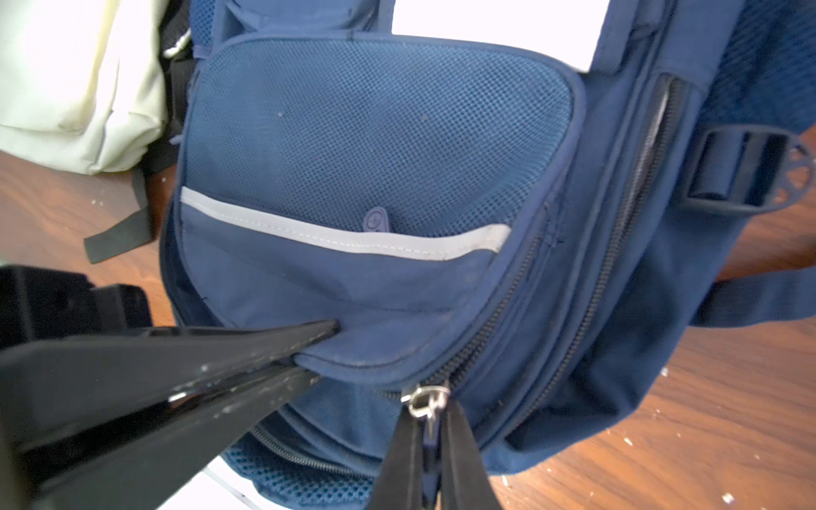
(1) To crop the silver zipper slider located at (426, 400) out of this picture while leaving the zipper track located at (658, 137) in, which edge, right or left, should the crop come from?
(A) left
(B) right
Solution: (A) left
(2) After a horizontal flip of the picture, which one should I tell a viewer is the rightmost, the zipper track located at (658, 137) or the silver zipper slider located at (426, 400)?
(A) the zipper track
(B) the silver zipper slider
Solution: (B) the silver zipper slider
(3) Ranking the objects by how close they appear to the image's bottom edge, closest first, does the zipper track located at (658, 137) rank above the silver zipper slider located at (426, 400)?
(A) no
(B) yes
Solution: (A) no
